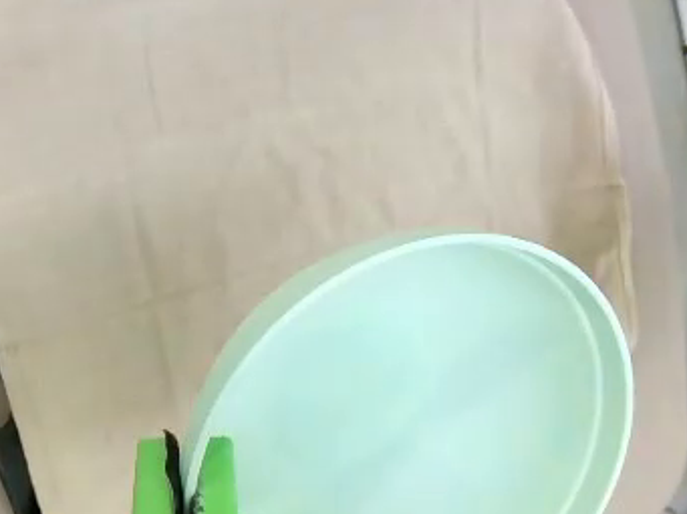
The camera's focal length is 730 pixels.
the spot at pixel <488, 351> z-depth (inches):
7
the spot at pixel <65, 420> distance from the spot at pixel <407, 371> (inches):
9
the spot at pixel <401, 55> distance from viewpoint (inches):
17
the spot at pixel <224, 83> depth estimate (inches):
15
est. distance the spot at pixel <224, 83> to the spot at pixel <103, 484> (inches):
9
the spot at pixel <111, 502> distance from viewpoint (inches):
14
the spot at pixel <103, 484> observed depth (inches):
14
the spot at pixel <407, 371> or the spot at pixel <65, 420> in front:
spot at pixel <407, 371>
